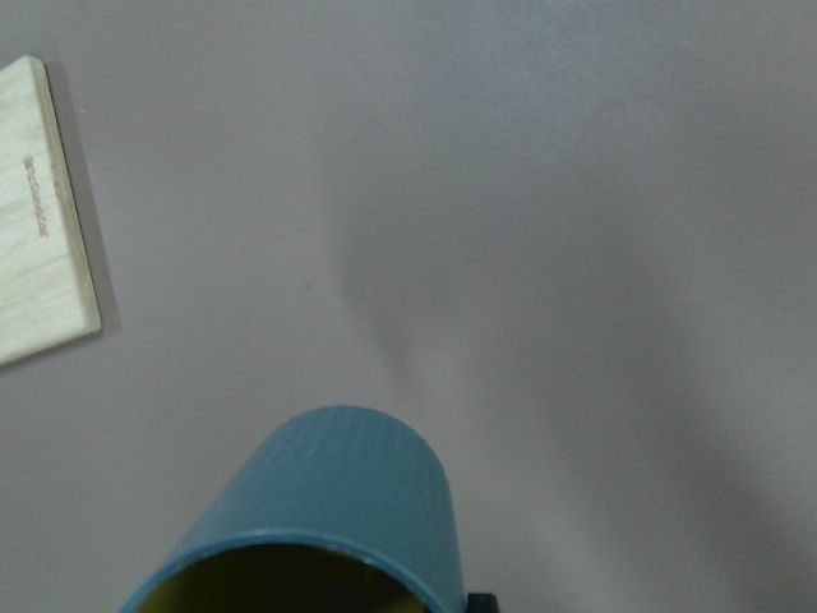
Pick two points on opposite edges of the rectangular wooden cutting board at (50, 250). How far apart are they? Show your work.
True size ≈ 21.5 cm
Endpoints: (50, 96), (50, 346)
Size in the image = 346 - 96 = 250 px
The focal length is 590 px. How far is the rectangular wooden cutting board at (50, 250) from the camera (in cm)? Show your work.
Distance from the camera = focal length * true size / size in the image = 590 * 21.5 / 250 = 50.7 cm
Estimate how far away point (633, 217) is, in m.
0.347
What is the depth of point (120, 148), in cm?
48.5
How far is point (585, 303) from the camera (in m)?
0.358
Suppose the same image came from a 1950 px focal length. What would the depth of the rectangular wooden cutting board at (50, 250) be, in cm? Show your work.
Distance from the camera = focal length * true size / size in the image = 1950 * 21.5 / 250 = 167.7 cm
